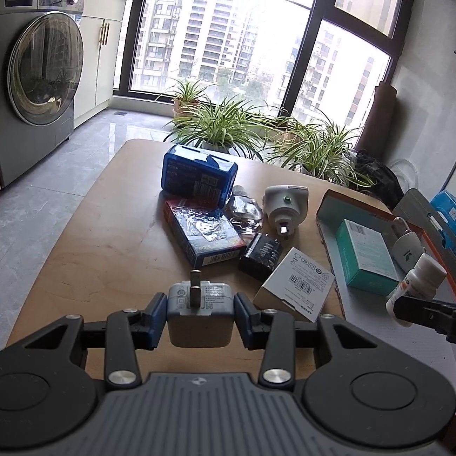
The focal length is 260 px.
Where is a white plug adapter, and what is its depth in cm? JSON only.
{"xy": [200, 316], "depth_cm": 12.9}
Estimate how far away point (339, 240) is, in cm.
31.7
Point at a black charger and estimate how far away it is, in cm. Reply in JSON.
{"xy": [261, 256], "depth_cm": 24.8}
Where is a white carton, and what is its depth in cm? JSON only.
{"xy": [295, 284], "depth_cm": 22.2}
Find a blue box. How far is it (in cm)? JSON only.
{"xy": [199, 175], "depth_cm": 30.2}
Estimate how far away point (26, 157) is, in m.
0.851
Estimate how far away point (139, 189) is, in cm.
32.7
